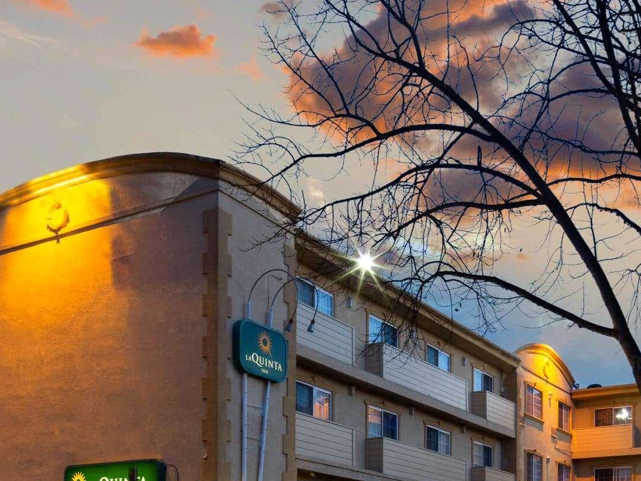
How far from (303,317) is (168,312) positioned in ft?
16.6

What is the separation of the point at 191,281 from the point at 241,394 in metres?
2.65

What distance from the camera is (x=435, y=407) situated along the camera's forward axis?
130ft

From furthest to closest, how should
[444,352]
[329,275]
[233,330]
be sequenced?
[444,352] → [329,275] → [233,330]

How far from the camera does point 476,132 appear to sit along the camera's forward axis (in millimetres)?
17587

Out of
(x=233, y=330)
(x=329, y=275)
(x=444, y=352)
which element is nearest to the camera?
(x=233, y=330)

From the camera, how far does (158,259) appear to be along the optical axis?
2763 centimetres

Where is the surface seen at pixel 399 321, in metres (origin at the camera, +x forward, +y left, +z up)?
(34.91, -2.26, -2.29)

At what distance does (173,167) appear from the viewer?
27.8 m

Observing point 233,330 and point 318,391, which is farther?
point 318,391

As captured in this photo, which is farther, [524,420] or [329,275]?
[524,420]

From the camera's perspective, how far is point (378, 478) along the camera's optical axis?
1346 inches

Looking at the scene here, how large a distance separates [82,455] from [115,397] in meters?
1.59

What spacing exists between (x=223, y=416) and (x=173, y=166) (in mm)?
5695

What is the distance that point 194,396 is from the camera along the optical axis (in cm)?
2632

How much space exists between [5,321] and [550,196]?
677 inches

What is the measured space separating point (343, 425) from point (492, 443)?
15348mm

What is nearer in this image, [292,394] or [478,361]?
[292,394]

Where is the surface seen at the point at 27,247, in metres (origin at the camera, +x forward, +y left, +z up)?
(30.39, 6.94, -0.16)

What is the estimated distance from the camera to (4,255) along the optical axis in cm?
3092

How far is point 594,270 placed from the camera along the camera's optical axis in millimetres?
16995

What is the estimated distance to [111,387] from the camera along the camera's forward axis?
2784cm

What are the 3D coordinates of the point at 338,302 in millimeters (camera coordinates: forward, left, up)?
(34053, -526, -1689)
